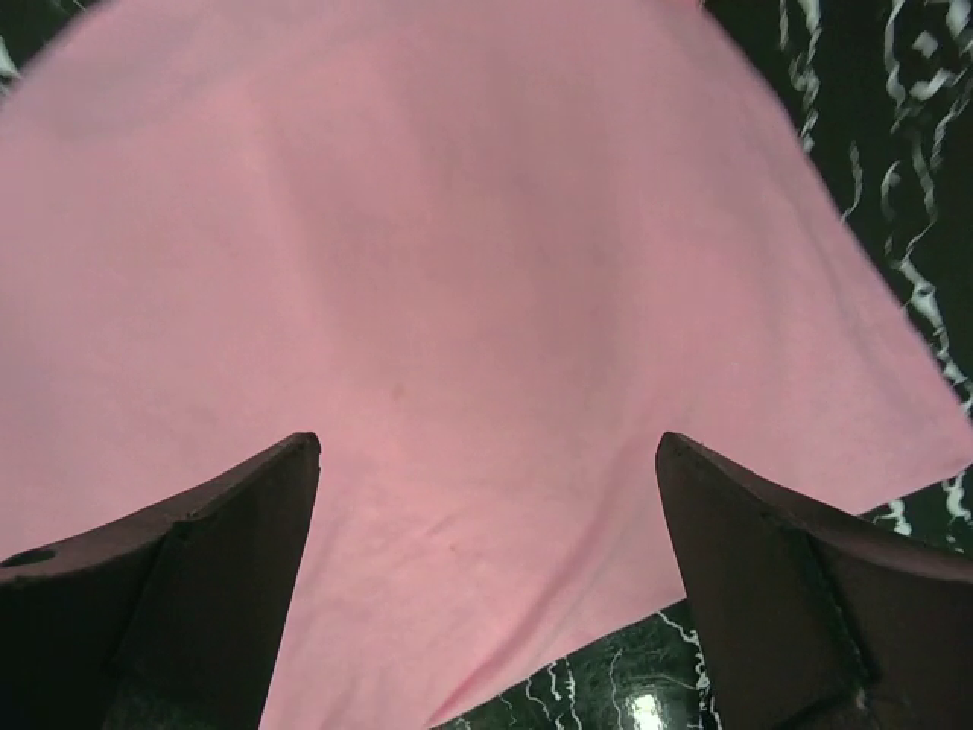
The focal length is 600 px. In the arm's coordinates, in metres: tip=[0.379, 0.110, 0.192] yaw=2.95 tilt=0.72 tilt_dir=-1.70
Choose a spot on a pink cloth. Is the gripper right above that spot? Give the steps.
Pink cloth: pixel (488, 244)
Going straight down, the gripper lands at: (510, 354)
Offset right in the image: about -0.011 m
Offset up in the image: about 0.061 m
Image right, in the arm's axes = (cos(yaw), sin(yaw)) = (cos(2.95), sin(2.95)) = (-0.982, 0.190)
Image up, in the arm's axes = (-sin(yaw), cos(yaw)) = (-0.190, -0.982)
Move = offset right * image right + offset up * image up = -0.011 * (-0.982, 0.190) + 0.061 * (-0.190, -0.982) = (-0.001, -0.062) m
Goal = tip + move = (0.379, 0.110) + (-0.001, -0.062) = (0.378, 0.048) m
Length of the move = sqrt((-0.001)^2 + (-0.062)^2) = 0.062 m
Lined up (within 0.02 m)? 0.062 >= 0.02, so no
